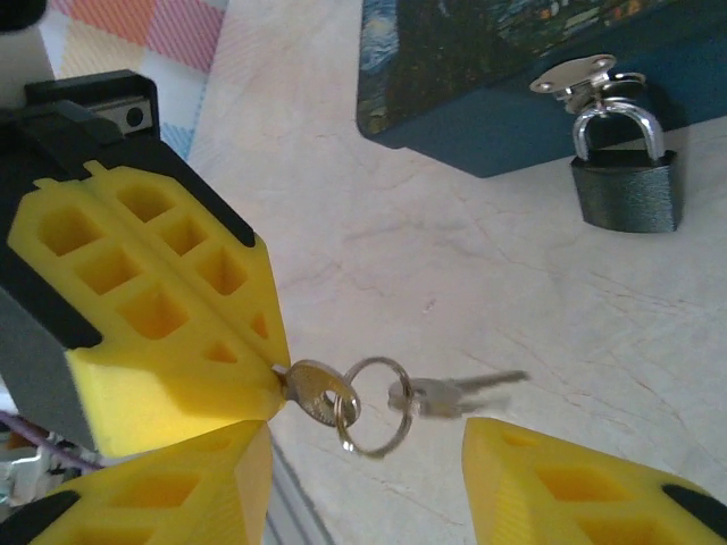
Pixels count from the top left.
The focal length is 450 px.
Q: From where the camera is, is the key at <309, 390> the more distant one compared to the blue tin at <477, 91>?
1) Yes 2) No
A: 2)
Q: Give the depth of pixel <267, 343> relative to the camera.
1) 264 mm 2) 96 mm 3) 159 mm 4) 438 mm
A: 2)
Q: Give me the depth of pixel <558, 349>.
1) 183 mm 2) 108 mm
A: 1)
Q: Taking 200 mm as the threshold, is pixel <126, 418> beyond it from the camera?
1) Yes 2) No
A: 2)
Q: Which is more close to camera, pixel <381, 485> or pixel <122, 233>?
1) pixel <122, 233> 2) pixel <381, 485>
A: 1)
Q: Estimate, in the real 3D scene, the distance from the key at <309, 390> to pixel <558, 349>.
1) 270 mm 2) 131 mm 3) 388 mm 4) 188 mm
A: 2)
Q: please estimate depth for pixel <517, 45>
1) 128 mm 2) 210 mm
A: 1)
